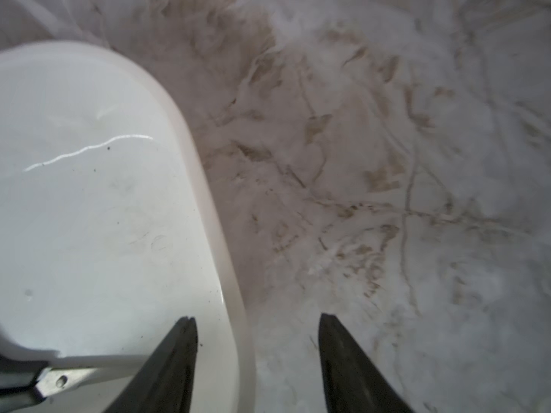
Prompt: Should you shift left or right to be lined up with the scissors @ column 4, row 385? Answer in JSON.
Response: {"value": "left"}

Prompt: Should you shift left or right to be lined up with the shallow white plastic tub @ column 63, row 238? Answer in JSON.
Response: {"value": "left"}

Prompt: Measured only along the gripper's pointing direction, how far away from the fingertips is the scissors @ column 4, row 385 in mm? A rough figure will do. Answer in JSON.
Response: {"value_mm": 14}

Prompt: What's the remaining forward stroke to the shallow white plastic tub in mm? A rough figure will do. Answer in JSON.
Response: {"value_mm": 59}

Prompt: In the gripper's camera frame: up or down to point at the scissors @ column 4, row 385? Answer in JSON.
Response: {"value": "down"}

